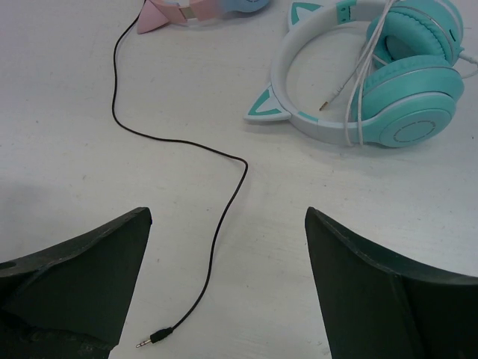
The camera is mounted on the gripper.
If the cat ear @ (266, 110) slid into the ear cup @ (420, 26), which way would the ear cup get knocked from the camera's view, left or right?
right
Picture this frame reflected across its vertical center line. On which side of the headphones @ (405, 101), right or left, does the cat ear land?
right
If the robot grabbed at the view's centre and missed the headphones, which way should the next attempt move, right or left?
right
If you stood behind the camera looking the way it points, which hand would be on the side of the ear cup: left or right?
right
Trimming the image from the bottom edge upward, which of the cat ear or the ear cup stays visible longer?
the ear cup
